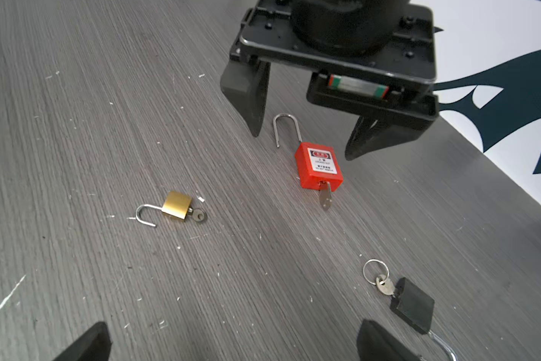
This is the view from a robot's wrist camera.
- Ignoring left-right and up-down, how far ahead of the fingers along the tool axis is the lock located at (320,174)? [cm]
- 17.3 centimeters
- For alignment with the small brass padlock located at (175,207), what lateral step should the arm take? [cm]
- left 4.8 centimeters
- Does the lock located at (320,174) lie left or right of the jaws?
- right
- Report the distance the small brass padlock located at (175,207) lies ahead of the fingertips along the gripper's heading. [cm]
- 12.2 centimeters
